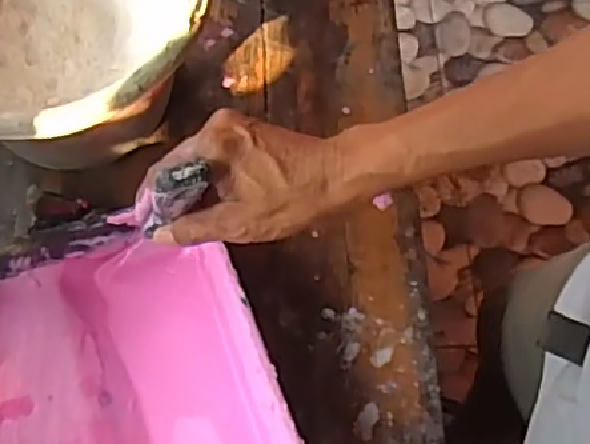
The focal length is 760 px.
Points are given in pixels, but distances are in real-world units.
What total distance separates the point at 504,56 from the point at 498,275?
1.525 feet

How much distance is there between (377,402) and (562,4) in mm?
1307

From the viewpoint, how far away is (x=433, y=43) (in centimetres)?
158.1

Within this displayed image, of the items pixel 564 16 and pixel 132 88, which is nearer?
pixel 132 88

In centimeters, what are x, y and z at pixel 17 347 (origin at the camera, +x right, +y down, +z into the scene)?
(-19.2, 8.7, 51.4)

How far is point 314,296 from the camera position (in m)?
0.600

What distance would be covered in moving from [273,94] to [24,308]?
279 mm

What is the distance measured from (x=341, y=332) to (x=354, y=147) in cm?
20.8

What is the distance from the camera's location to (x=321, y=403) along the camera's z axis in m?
0.570

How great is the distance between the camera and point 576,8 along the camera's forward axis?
163.6cm

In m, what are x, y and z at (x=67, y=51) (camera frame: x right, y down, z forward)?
(-0.194, -0.145, 0.633)

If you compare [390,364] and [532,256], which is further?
[532,256]

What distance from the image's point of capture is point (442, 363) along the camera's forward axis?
133.1 cm

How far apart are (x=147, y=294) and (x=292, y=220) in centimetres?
18.3

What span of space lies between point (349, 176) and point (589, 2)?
4.625ft

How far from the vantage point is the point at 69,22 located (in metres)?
0.642

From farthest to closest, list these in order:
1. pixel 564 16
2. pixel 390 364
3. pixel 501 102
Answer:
pixel 564 16 → pixel 390 364 → pixel 501 102

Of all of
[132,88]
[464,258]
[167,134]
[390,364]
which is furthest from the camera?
[464,258]

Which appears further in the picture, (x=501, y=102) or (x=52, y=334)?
(x=52, y=334)

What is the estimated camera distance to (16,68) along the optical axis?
1.976ft

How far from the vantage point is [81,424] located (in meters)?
0.498

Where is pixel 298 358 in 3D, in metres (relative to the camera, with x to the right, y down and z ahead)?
(0.002, 0.102, 0.580)

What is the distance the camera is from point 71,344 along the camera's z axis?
0.523 metres
